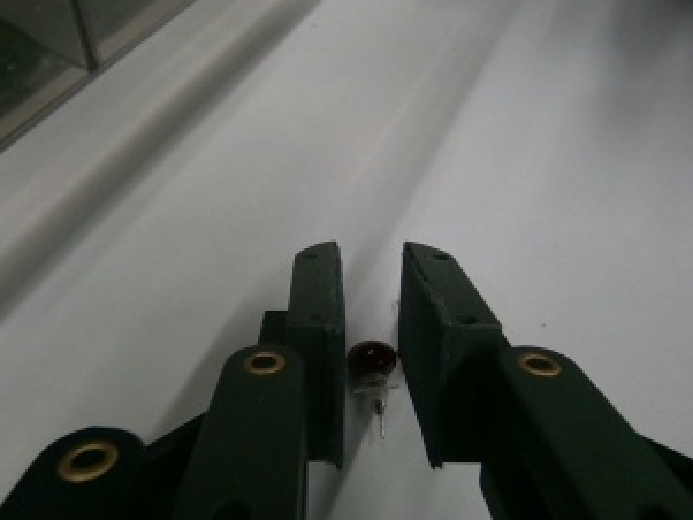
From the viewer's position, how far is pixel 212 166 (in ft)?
0.48

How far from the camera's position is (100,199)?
13.7cm

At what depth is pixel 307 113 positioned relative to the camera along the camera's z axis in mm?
164

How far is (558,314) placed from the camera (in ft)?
0.46

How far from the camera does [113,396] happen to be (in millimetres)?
111

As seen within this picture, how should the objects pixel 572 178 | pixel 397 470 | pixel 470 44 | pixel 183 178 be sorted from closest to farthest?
pixel 397 470 < pixel 183 178 < pixel 572 178 < pixel 470 44

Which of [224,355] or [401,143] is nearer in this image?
[224,355]

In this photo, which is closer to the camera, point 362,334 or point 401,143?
point 362,334

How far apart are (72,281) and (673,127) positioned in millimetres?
206

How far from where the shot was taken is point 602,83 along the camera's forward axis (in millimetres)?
193

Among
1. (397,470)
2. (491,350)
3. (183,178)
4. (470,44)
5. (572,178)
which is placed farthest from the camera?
(470,44)

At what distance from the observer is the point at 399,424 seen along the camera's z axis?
0.372 feet

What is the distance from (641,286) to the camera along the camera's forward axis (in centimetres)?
14.8

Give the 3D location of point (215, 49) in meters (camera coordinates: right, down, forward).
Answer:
(-0.047, -0.075, 0.174)

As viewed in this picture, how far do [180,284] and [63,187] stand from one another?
46 millimetres

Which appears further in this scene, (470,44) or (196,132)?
(470,44)

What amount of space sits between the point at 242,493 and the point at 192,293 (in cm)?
8.6

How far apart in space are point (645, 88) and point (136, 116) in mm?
188

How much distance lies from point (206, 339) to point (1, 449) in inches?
1.88

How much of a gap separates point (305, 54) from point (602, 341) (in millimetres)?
135

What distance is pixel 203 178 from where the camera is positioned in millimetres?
145

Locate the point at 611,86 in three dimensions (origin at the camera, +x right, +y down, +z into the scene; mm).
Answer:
(101, -67, 194)

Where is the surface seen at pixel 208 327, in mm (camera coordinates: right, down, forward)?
(-34, 17, 123)
